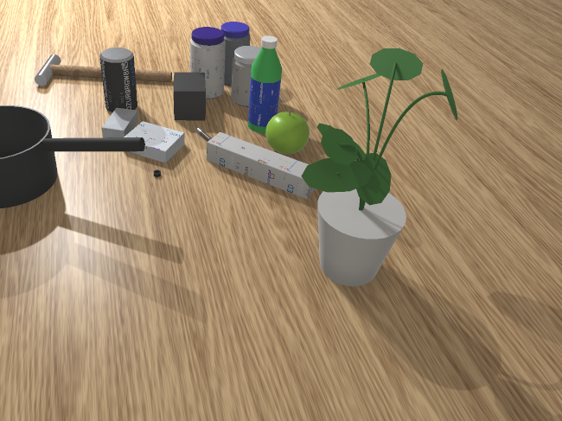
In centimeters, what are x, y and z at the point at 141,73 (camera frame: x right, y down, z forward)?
(-31.8, -31.3, 120.7)

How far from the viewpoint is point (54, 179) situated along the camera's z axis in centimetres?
91.1

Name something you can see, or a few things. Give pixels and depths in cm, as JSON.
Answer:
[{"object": "bottle", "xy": [265, 86], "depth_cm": 102.9}, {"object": "box", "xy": [189, 96], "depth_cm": 107.3}]

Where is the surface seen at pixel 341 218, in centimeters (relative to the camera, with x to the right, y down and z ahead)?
(8.3, 1.0, 73.7)

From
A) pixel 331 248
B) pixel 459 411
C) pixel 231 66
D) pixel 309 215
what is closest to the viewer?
pixel 459 411

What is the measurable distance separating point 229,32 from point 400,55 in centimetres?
53.9

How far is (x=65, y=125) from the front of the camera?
1.051m

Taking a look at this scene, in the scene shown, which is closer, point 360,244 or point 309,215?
point 360,244

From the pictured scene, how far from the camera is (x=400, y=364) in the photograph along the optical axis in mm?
699

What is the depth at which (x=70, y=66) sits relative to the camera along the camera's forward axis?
119.4 centimetres

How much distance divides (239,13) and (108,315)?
1.175 meters

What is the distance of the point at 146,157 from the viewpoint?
3.258 feet

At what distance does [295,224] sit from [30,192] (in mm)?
435

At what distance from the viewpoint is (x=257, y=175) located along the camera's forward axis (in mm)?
965

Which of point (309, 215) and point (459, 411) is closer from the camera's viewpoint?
point (459, 411)

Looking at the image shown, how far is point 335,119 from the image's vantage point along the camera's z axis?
1.166 m

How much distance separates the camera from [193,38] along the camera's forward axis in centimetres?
110.9

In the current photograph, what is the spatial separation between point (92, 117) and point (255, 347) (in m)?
0.641
